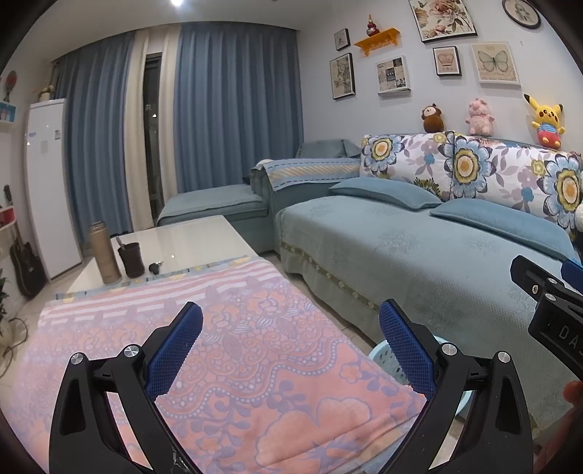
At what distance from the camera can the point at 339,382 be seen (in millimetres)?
252

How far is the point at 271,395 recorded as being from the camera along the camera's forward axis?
0.788ft

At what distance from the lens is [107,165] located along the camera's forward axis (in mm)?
1624

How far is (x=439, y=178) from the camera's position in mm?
926

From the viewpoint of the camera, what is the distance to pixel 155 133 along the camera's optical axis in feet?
6.283

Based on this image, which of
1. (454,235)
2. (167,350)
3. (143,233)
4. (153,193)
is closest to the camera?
(167,350)

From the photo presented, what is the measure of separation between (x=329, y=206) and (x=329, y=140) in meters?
1.204

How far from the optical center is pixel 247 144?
228.6cm

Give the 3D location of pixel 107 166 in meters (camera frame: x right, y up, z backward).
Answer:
(-1.886, 0.772, -1.629)

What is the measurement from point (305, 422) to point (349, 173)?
1.470 meters

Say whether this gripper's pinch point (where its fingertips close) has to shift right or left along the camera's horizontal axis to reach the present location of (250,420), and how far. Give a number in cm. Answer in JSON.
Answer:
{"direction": "left", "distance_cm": 4.9}

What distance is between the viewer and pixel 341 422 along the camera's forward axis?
193 millimetres

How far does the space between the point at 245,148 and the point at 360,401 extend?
248.5 centimetres

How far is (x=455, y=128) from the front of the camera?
976mm

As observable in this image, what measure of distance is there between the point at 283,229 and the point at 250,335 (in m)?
0.954

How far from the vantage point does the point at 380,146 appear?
124.0 cm

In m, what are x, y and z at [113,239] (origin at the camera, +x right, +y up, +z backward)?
(-0.985, 0.009, -0.957)

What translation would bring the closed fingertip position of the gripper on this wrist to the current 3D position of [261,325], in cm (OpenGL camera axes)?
(-5.2, -11.4, -24.6)

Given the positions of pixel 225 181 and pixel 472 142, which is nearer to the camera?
pixel 472 142

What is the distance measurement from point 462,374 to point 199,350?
0.365 m

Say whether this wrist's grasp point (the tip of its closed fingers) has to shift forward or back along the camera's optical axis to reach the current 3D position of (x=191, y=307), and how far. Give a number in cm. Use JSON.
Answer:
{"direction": "back", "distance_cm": 3.4}

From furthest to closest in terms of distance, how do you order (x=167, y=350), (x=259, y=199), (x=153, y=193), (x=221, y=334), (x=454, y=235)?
1. (x=153, y=193)
2. (x=259, y=199)
3. (x=454, y=235)
4. (x=221, y=334)
5. (x=167, y=350)

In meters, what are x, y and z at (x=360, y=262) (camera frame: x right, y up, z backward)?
(0.234, -0.072, -0.729)

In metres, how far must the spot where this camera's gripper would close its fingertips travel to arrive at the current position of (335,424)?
0.192

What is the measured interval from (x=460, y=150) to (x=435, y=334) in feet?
2.907

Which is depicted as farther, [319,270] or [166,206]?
[166,206]

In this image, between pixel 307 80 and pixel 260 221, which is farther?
pixel 307 80
